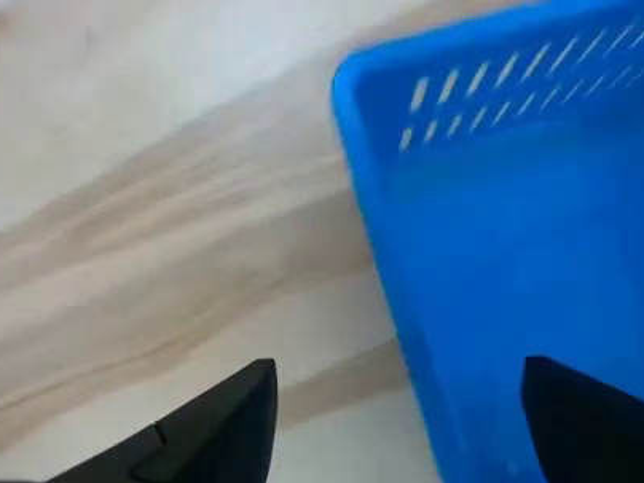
### Before grasping the blue basket located at column 596, row 144, what lateral and vertical alignment move is needed, in cm? Return JSON. Positive means right and up.
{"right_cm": 6.8, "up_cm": 4.4}

### How far in the gripper's pointing direction does the blue basket located at column 596, row 144 lie beyond the fingertips, in cm? Return JSON.
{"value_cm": 7.4}

